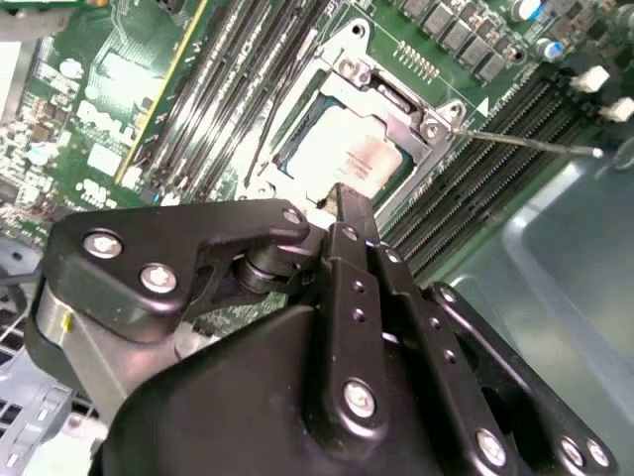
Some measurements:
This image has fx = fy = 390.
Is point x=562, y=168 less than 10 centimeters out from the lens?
No
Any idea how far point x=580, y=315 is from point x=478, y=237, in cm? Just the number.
7.0
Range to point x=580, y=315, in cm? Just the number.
15.2
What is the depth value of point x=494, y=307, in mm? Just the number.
189
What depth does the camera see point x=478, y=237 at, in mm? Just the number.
213
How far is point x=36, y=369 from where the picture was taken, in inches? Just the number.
9.3
